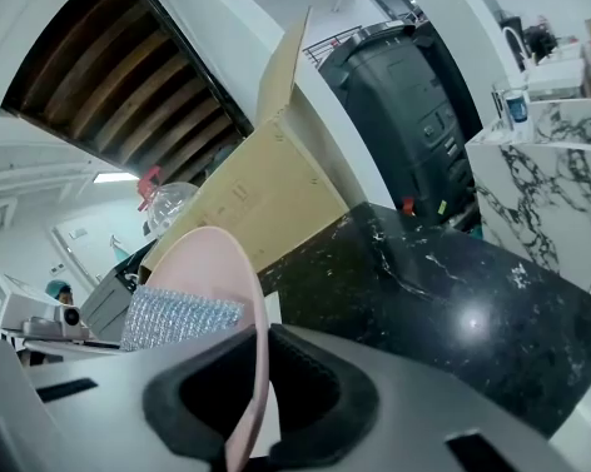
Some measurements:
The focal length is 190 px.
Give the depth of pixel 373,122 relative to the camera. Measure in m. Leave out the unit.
0.71
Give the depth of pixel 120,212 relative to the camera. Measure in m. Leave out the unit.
2.46
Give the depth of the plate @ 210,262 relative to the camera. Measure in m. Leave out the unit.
0.17
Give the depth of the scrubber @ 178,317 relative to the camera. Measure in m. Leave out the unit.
0.11
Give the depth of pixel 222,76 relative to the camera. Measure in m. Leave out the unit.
1.49
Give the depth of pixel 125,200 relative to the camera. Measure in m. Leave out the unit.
2.66
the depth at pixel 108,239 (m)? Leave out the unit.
2.02
